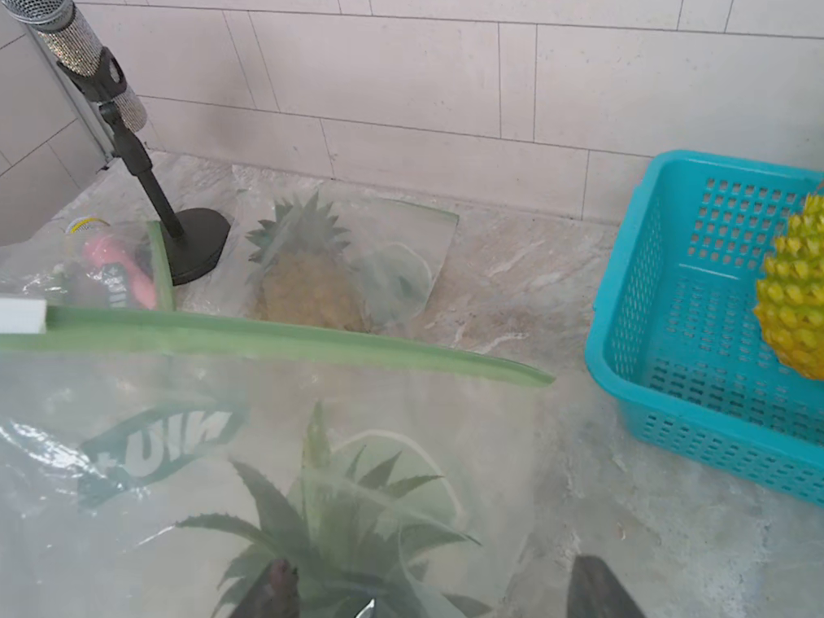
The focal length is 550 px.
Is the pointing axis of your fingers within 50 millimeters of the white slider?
no
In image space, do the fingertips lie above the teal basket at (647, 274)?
no
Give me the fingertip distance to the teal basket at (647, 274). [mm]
429 millimeters
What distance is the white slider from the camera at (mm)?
146 millimeters
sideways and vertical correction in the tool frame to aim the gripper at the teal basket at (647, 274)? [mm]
right: 186 millimeters, then down: 130 millimeters
